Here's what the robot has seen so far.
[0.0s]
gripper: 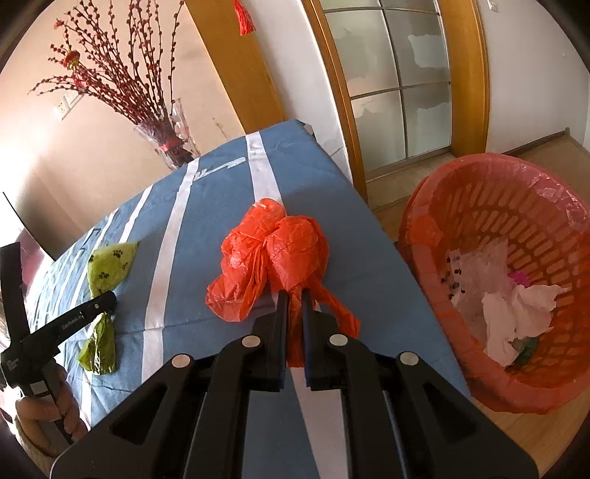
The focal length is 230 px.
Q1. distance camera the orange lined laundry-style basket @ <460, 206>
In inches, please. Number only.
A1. 9.0

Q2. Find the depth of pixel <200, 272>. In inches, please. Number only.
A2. 7.7

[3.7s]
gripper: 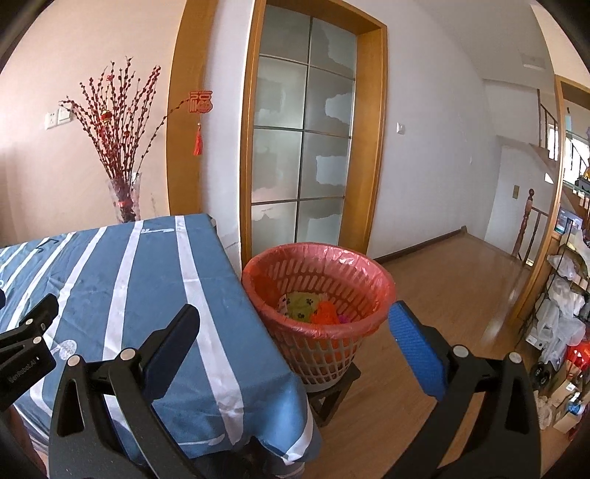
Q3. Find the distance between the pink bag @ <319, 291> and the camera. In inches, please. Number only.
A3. 22.3

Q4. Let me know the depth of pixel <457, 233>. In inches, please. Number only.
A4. 117.8

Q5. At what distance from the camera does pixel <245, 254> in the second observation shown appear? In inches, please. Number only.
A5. 49.2

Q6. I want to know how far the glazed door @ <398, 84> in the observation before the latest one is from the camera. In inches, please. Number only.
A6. 38.4

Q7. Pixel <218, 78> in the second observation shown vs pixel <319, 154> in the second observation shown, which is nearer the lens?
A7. pixel <218, 78> in the second observation shown

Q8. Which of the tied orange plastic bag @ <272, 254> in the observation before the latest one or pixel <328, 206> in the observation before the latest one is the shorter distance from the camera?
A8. tied orange plastic bag @ <272, 254> in the observation before the latest one

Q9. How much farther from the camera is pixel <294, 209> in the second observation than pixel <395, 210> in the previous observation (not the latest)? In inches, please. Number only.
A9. 19.8

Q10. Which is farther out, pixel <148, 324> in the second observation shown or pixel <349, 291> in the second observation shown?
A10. pixel <349, 291> in the second observation shown

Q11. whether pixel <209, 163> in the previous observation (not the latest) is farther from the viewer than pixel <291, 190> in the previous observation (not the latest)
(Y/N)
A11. Y

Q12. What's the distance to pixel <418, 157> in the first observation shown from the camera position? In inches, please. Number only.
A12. 52.8

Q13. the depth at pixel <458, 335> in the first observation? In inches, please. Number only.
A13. 4.0

